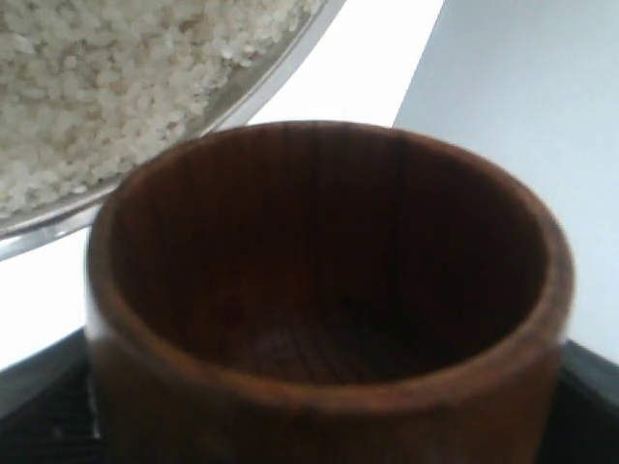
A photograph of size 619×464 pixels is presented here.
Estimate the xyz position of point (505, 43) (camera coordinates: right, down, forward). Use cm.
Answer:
(11.7, -10.0, 28.6)

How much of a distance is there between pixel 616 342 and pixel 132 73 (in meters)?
0.30

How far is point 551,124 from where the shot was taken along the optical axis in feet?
0.94

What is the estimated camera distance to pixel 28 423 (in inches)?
2.64

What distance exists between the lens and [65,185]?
120 mm

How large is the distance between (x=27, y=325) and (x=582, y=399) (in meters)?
0.18

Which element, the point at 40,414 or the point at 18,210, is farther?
the point at 18,210

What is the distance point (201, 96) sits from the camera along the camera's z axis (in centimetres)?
13.8

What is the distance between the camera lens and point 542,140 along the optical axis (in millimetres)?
289

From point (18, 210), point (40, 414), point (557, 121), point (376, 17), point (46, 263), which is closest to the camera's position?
point (40, 414)

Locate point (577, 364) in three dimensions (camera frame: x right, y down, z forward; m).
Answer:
(0.043, 0.024, 0.076)

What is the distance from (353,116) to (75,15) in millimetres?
170

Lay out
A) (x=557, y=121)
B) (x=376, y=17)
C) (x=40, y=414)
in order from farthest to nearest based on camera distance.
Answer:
(x=557, y=121) > (x=376, y=17) > (x=40, y=414)

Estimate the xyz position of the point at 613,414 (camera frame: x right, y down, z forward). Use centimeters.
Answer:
(4.3, 2.8, 6.7)

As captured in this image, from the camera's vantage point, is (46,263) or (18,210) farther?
(46,263)

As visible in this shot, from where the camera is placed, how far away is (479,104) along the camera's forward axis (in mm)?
302

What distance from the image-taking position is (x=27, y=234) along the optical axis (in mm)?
117

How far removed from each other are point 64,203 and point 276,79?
0.10 meters

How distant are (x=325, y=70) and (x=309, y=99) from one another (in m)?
0.01

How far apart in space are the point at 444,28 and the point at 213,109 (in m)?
0.21

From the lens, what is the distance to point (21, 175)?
110mm

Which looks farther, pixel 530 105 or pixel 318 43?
pixel 530 105

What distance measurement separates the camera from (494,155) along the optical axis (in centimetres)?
30.5
